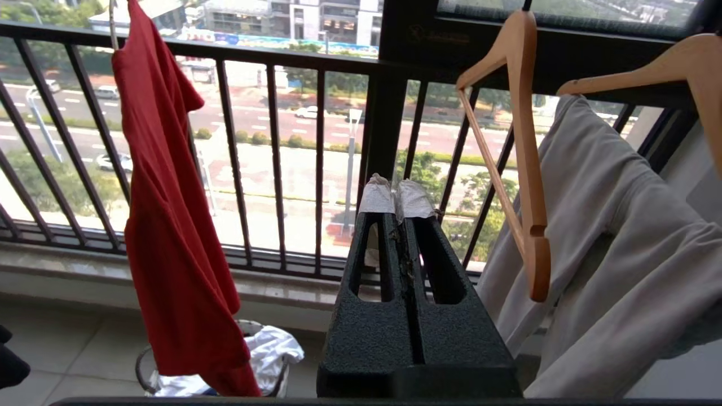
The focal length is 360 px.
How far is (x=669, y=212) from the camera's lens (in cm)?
38.3

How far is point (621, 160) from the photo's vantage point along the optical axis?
432 millimetres

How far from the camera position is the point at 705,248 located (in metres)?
0.347

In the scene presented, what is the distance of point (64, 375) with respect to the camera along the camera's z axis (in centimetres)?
128.7

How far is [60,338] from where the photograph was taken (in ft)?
4.516
